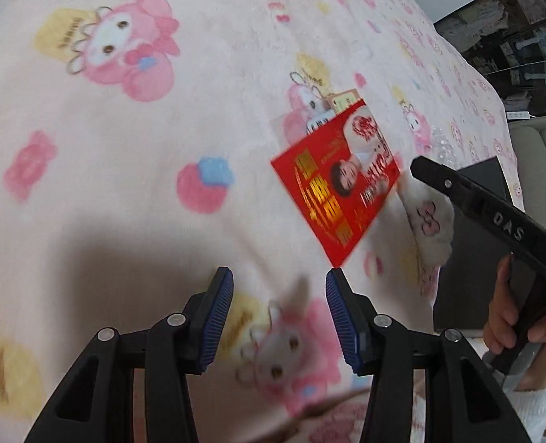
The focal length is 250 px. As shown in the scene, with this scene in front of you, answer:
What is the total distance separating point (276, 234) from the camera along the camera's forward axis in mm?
139

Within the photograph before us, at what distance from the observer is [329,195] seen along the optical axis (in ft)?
0.54

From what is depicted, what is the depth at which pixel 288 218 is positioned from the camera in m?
0.14

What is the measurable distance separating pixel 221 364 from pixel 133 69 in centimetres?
16.6

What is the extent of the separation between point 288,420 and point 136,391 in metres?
0.10

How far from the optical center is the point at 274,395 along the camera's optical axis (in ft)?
0.40

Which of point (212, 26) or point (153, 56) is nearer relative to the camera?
point (153, 56)

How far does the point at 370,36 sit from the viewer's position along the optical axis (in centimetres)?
25.2

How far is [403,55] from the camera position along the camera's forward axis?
30.5cm

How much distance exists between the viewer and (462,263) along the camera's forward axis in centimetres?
24.1

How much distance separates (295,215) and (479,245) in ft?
0.85

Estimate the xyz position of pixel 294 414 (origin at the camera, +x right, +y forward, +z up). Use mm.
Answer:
(13, 124, -127)

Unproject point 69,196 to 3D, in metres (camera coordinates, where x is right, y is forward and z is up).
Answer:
(-0.092, 0.083, 0.010)

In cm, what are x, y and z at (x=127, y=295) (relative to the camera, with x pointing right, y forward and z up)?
(-6.6, 9.5, -3.4)

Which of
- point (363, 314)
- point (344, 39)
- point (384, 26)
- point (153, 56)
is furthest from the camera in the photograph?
point (384, 26)

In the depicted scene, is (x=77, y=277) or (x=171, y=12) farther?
(x=171, y=12)

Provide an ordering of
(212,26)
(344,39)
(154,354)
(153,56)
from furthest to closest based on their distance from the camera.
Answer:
1. (344,39)
2. (212,26)
3. (153,56)
4. (154,354)

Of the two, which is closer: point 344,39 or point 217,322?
point 217,322

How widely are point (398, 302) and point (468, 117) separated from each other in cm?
66.5

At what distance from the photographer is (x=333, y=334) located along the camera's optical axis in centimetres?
15.2

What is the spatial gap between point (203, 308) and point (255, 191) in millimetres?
72

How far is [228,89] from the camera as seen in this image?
0.432 ft

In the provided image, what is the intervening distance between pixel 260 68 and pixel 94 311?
0.572 ft
